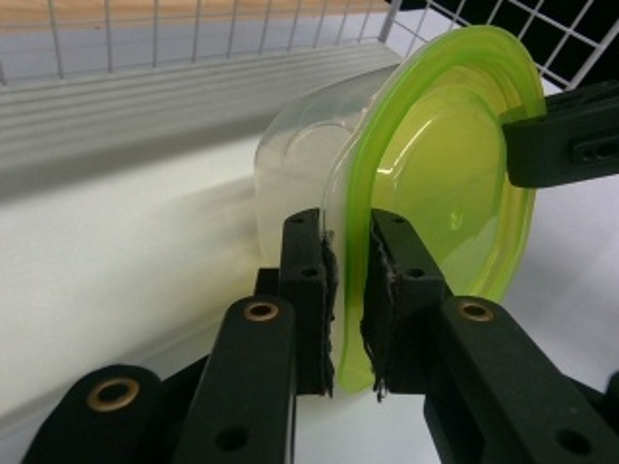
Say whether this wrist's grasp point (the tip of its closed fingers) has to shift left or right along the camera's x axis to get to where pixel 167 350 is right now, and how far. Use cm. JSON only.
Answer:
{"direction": "left", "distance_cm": 5.6}

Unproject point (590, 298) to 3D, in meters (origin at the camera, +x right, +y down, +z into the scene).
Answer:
(0.158, 0.037, 0.236)

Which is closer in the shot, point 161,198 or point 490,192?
point 490,192

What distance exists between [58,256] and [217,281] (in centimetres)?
5.7

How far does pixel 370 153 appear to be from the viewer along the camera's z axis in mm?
95

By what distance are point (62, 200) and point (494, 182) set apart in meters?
0.165

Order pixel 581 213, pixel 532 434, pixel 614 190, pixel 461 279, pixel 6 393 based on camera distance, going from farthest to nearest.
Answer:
1. pixel 614 190
2. pixel 581 213
3. pixel 461 279
4. pixel 6 393
5. pixel 532 434

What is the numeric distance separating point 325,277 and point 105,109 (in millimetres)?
174

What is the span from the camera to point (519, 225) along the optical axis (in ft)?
0.533

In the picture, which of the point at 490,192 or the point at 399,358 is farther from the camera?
the point at 490,192

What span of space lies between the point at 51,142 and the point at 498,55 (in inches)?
7.01

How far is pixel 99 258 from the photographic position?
0.151 metres

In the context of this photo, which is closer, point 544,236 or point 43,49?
point 43,49

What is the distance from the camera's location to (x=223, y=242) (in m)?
0.172

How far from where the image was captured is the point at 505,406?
0.051 metres

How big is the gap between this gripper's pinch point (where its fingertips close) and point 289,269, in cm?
3.4

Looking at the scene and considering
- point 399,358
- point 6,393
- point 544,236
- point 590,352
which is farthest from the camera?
point 544,236

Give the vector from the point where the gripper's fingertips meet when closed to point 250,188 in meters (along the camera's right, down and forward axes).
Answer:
(-0.036, -0.027, 0.084)

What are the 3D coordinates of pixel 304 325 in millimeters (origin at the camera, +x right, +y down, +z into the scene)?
(-1, 18, 78)

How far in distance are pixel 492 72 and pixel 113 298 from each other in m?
0.142

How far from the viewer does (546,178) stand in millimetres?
139

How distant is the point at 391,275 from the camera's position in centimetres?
8.0

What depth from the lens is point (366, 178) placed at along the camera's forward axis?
0.096m

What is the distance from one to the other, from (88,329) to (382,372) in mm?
99

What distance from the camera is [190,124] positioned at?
0.215m

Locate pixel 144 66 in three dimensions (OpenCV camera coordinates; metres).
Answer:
(-0.095, -0.095, 0.237)

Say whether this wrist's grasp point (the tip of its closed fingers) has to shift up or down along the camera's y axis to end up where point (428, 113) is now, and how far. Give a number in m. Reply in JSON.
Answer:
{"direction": "up", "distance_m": 0.043}
